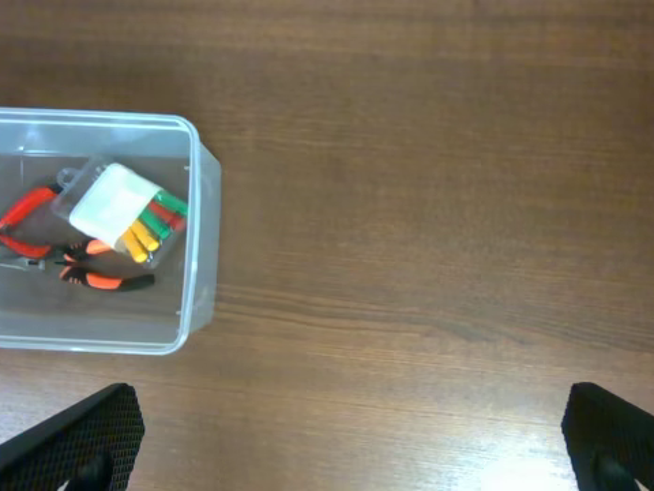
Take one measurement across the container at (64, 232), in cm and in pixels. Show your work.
Physical span ≈ 18.8 cm
Edge pixels: (60, 349), (69, 111)
Apparent span = √((69 - 60)² + (349 - 111)²) = 238 px
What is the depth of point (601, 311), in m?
0.423
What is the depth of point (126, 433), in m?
0.090
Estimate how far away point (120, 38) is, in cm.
45.4
